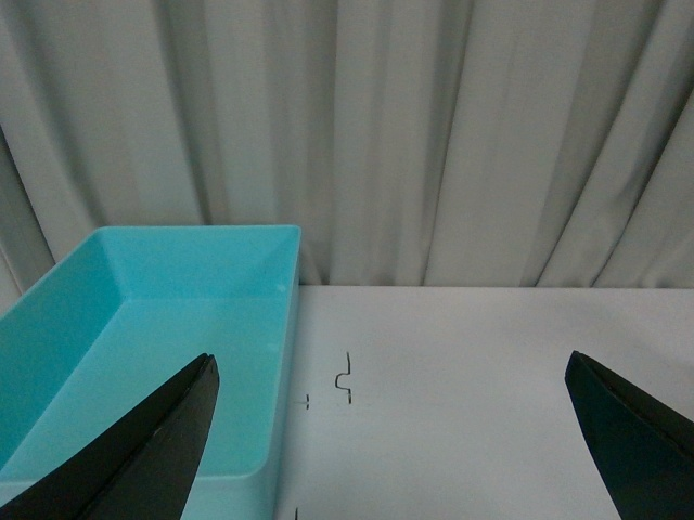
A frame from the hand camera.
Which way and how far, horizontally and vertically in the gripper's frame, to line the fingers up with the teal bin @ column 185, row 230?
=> 19 centimeters to the left, 15 centimeters down
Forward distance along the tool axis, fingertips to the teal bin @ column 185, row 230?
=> 38 centimeters
